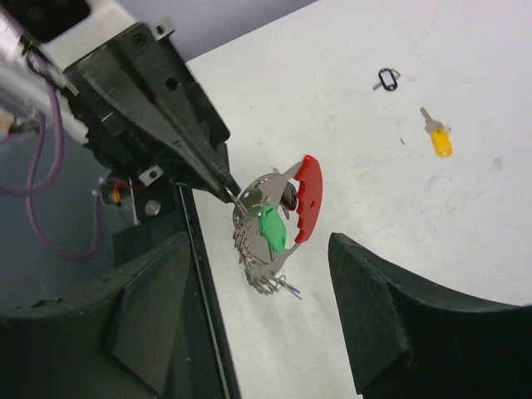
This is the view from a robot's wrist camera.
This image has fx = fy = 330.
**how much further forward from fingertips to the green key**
About 1.5 in.

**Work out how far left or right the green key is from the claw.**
0.3 in to the right, roughly.

